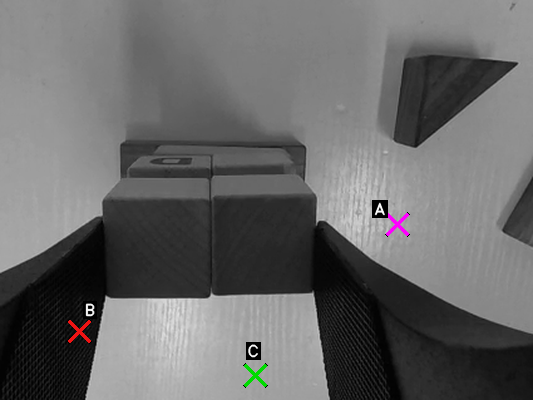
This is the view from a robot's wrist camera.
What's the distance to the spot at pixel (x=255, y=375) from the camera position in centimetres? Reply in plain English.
Around 27.9 centimeters.
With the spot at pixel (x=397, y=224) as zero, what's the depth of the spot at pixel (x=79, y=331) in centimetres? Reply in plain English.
Looks like -15.2 centimeters.
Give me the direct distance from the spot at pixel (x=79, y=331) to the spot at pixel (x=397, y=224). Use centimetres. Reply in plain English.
About 19.1 centimeters, straight-line.
